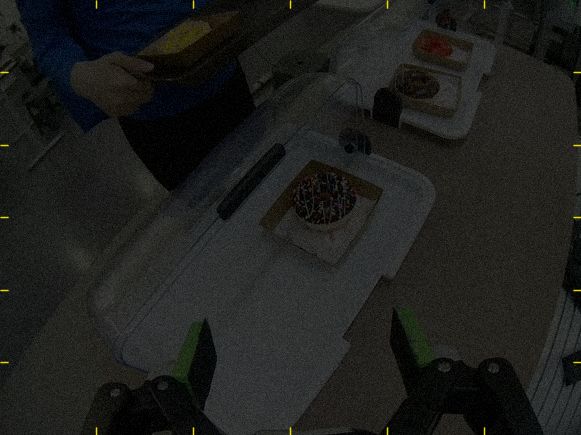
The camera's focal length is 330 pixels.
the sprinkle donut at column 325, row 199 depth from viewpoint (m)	0.482
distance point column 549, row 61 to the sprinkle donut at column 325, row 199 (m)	2.611
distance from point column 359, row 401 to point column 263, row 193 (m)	0.350
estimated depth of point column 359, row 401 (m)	0.354
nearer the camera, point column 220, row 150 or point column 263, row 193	point column 220, row 150
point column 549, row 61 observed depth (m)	1.730
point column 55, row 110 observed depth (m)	2.694
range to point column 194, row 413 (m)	0.079
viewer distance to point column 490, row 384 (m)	0.080
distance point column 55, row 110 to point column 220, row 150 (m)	3.499
